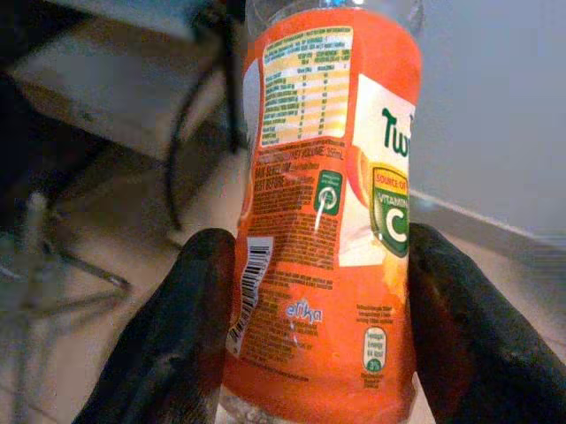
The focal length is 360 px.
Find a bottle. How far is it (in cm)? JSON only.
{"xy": [319, 342], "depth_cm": 6.7}
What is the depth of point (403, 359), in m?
0.072
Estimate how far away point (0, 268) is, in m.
0.842
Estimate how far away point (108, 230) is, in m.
0.870
